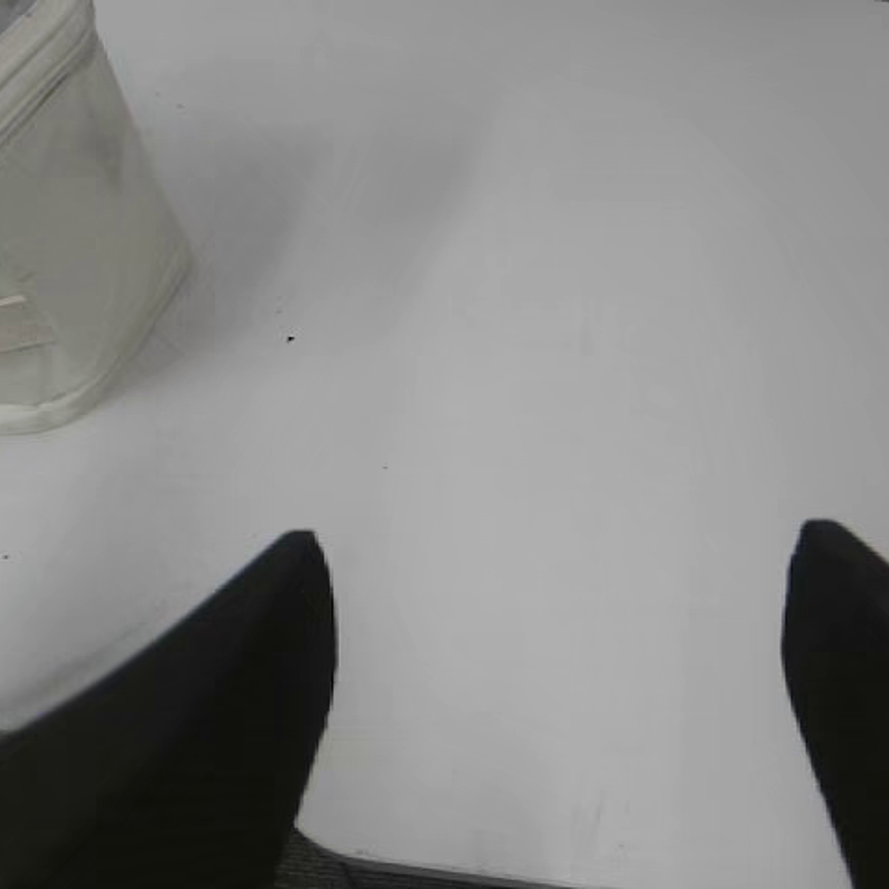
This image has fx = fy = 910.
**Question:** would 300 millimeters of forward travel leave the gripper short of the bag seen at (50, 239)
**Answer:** no

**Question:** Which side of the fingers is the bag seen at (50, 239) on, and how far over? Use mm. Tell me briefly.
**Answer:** About 188 millimeters left.

